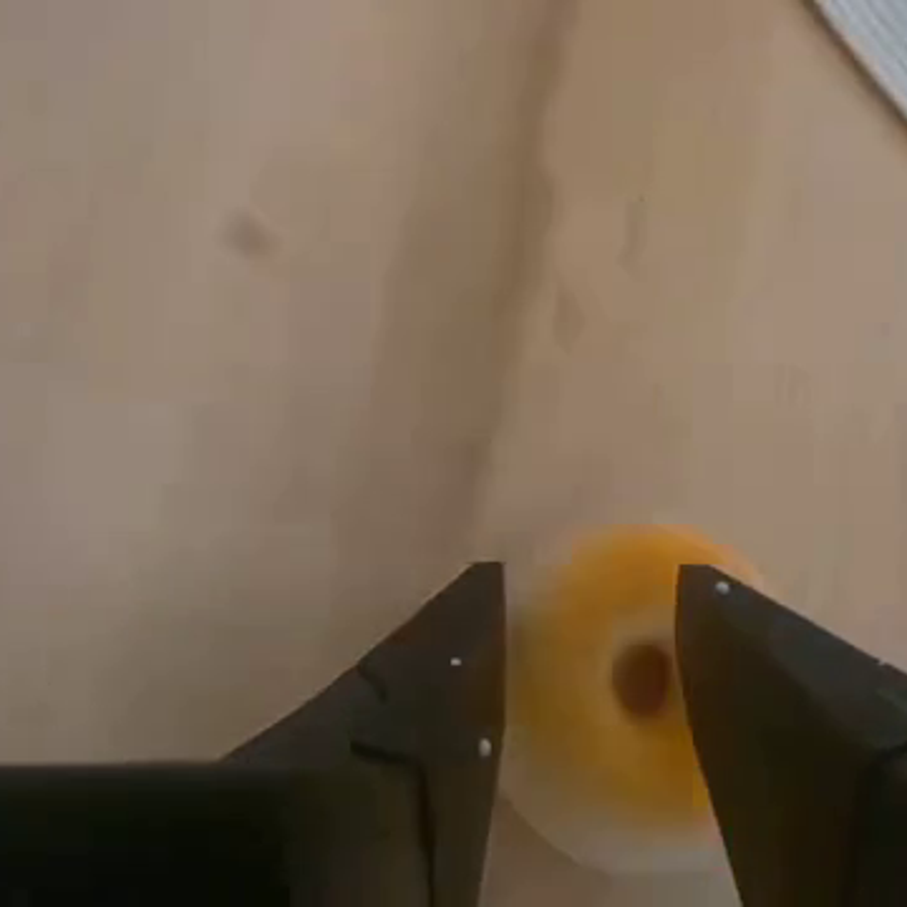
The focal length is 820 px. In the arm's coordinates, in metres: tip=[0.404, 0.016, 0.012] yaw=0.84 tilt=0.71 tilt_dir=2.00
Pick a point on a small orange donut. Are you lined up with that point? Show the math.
Small orange donut: at (623, 694)
Going straight down, the gripper lands at: (586, 604)
Offset right in the picture ≈ 0.005 m
Offset up in the picture ≈ -0.012 m
Picture right, in the arm's axes = (cos(yaw), sin(yaw)) = (cos(0.84), sin(0.84)) = (0.667, 0.745)
Picture up, in the arm's axes = (-sin(yaw), cos(yaw)) = (-0.745, 0.667)
Move = offset right × picture right + offset up × picture up = 0.005 × (0.667, 0.745) + (-0.012) × (-0.745, 0.667) = (0.012, -0.004) m
Target = tip + move = (0.404, 0.016) + (0.012, -0.004) = (0.416, 0.012) m
Distance to move = √(0.012² + (-0.004)²) = 0.013 m
Lined up (within 0.02 m)? 0.013 < 0.02, so yes
